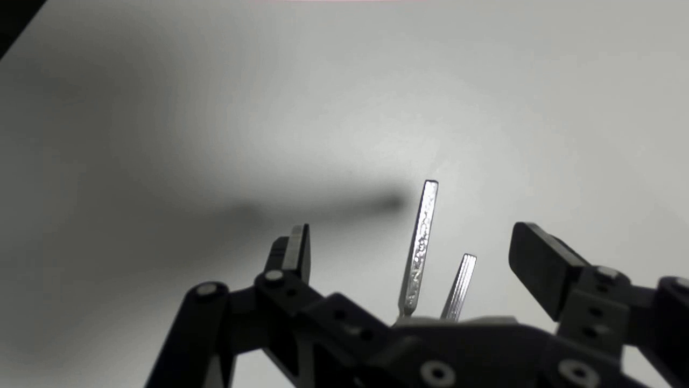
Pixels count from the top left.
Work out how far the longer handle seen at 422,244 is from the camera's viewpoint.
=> 21.9 cm.
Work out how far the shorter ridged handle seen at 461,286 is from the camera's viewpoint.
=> 22.9 cm.
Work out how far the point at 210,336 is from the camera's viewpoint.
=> 8.8 cm.
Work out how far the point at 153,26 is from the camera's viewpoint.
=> 17.3 cm.
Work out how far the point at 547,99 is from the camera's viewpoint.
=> 22.3 cm.
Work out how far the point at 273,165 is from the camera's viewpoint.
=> 19.4 cm.
